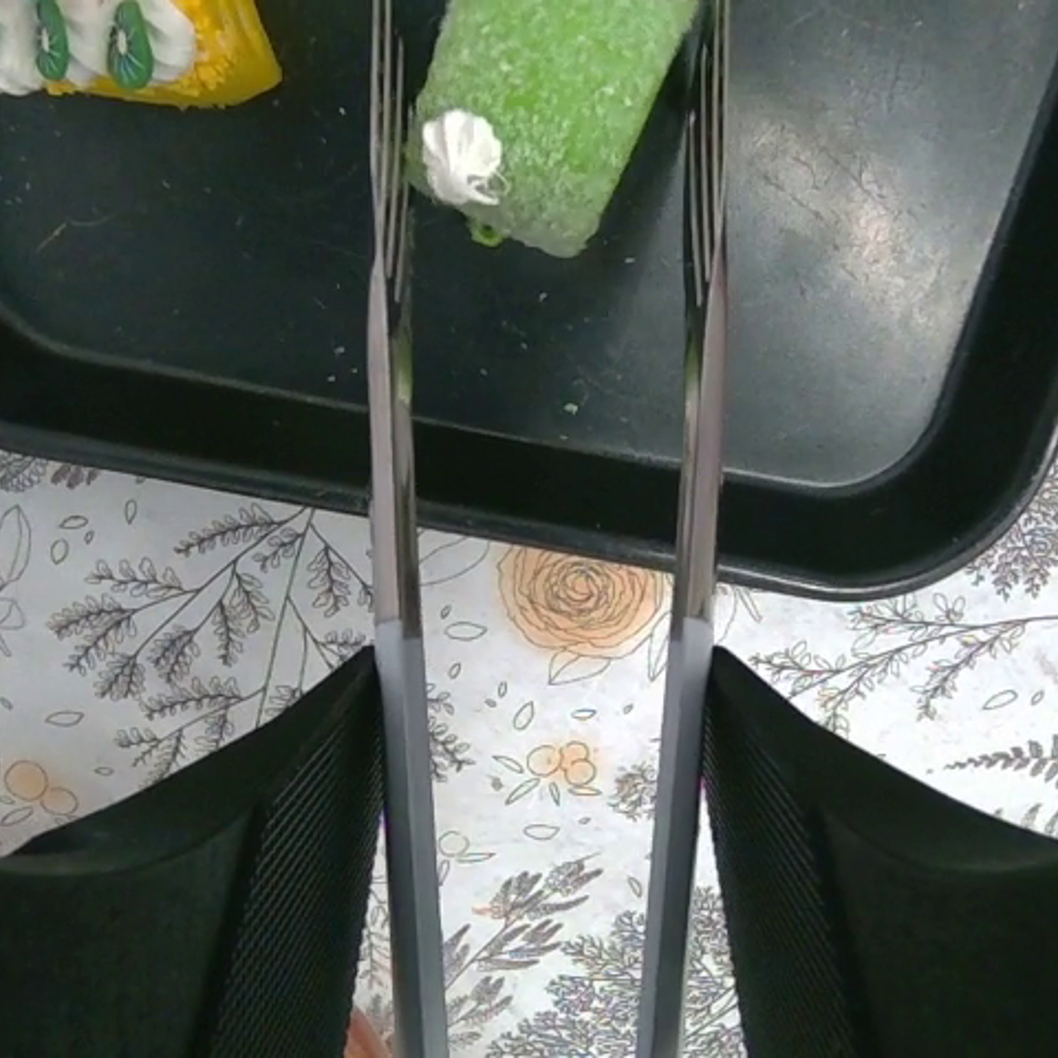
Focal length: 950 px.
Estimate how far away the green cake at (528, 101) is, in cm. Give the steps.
Physical size ≈ 3.3 cm
Edge pixels: (428, 68), (637, 138)
Apparent size = sqrt((637 - 428)^2 + (138 - 68)^2) = 220 px
Distance = focal length * physical size / apparent size = 950 * 3.3 / 220 = 14.2 cm
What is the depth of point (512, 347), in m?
0.20
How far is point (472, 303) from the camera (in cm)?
19.9
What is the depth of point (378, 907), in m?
0.09
